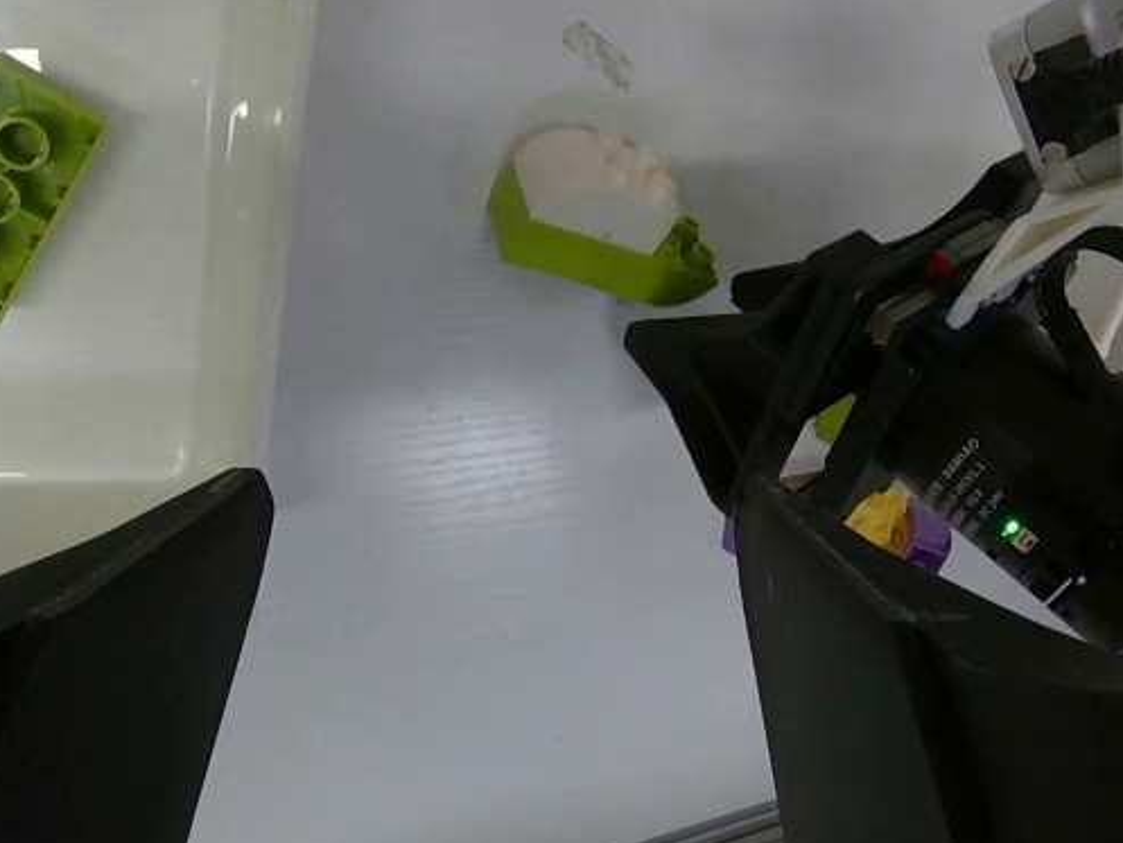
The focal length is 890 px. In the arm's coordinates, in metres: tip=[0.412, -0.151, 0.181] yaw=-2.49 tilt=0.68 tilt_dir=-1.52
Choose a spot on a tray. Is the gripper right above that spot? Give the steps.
Tray: at (98, 410)
Spot straight below the gripper: (299, 290)
Gap right in the picture ≈ -0.065 m
Gap up in the picture ≈ -0.033 m
Picture right, in the arm's axes = (cos(yaw), sin(yaw)) = (cos(-2.49), sin(-2.49)) = (-0.795, -0.606)
Picture up, in the arm's axes = (-sin(yaw), cos(yaw)) = (0.606, -0.795)
Move = gap right × picture right + gap up × picture up = -0.065 × (-0.795, -0.606) + (-0.033) × (0.606, -0.795) = (0.032, 0.066) m
Target = tip + move = (0.412, -0.151) + (0.032, 0.066) = (0.444, -0.085) m
Length of the move = √(0.032² + 0.066²) = 0.073 m
Lined up (within 0.02 m)? 0.073 ≥ 0.02, so no
